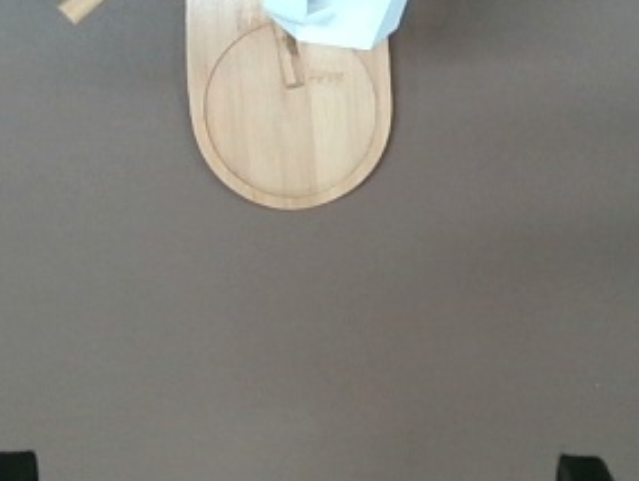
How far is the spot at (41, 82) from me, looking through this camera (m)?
0.610 metres.
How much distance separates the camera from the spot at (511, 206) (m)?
0.616 metres.
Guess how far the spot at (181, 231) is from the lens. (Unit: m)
0.632 metres.
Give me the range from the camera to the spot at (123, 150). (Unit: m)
0.619 metres.
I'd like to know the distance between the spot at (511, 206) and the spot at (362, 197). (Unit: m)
0.106 metres.
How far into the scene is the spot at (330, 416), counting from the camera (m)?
0.662 metres.
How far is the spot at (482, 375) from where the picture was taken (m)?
0.649 metres.
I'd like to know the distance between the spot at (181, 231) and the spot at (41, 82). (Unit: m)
0.142 metres.
